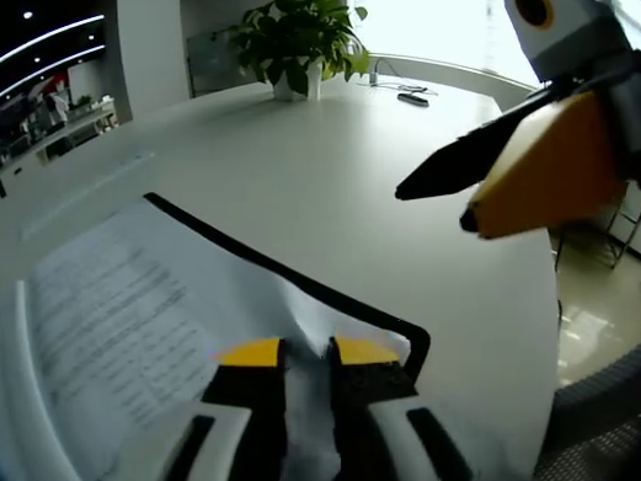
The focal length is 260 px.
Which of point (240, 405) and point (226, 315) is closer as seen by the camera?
point (240, 405)

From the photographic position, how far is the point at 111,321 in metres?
0.119

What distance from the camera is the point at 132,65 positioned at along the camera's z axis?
5.127 feet

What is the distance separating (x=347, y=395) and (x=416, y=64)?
7.412ft

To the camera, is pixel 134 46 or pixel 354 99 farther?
pixel 134 46

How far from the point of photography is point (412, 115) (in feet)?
1.680

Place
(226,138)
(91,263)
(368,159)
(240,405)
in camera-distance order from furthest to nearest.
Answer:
(226,138) → (368,159) → (91,263) → (240,405)

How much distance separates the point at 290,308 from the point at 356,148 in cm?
26.9

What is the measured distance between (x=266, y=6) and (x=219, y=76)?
9.430 feet

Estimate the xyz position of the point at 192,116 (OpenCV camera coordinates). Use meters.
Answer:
(-0.345, -0.333, 0.584)

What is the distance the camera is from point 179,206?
9.35 inches

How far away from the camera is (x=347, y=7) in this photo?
0.473m

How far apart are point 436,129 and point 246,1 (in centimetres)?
298.1

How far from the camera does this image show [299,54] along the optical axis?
0.507m

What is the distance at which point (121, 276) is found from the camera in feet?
0.494

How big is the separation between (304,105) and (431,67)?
1708mm

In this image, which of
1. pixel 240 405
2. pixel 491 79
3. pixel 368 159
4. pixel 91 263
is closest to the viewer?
pixel 240 405

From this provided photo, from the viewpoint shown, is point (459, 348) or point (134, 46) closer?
point (459, 348)

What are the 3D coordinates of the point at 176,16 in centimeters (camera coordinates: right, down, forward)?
(-147.5, -230.9, 161.4)

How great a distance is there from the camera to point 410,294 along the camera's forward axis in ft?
0.510

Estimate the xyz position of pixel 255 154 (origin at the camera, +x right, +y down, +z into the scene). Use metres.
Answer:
(-0.088, -0.116, 0.331)

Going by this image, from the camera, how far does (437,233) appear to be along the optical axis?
20.1cm

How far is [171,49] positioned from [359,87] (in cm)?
240.1
